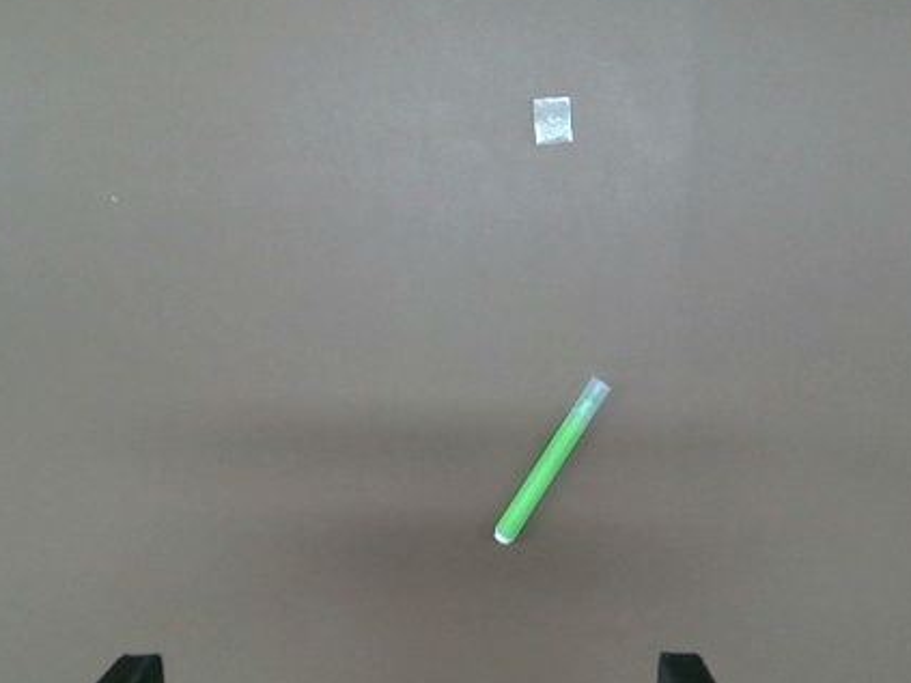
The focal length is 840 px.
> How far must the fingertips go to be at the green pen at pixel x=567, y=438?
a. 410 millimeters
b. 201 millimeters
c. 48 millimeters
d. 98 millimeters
a.
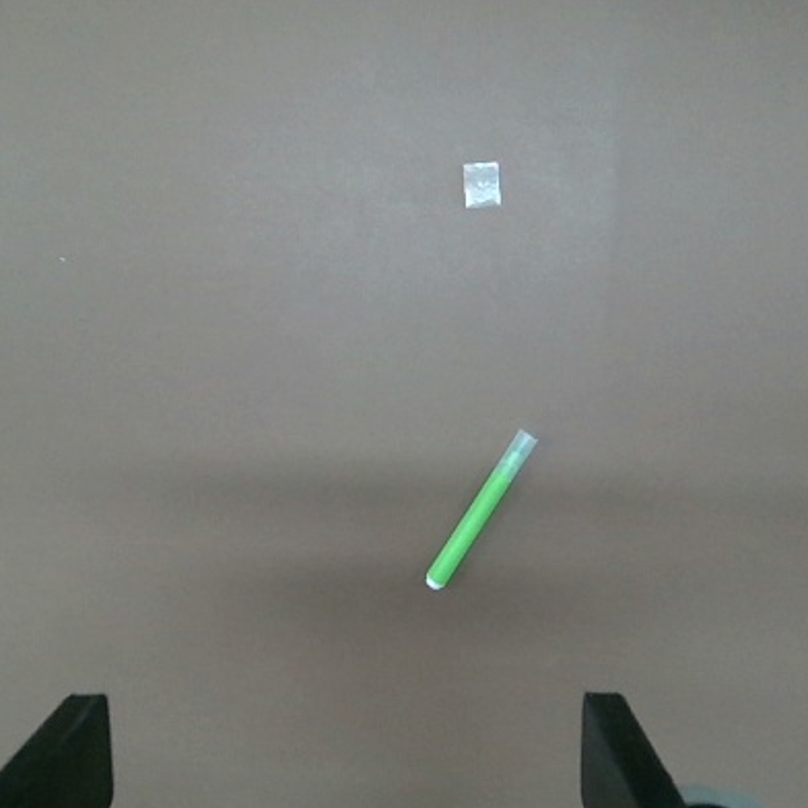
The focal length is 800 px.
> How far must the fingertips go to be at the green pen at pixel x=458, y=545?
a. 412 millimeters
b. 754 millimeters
a.
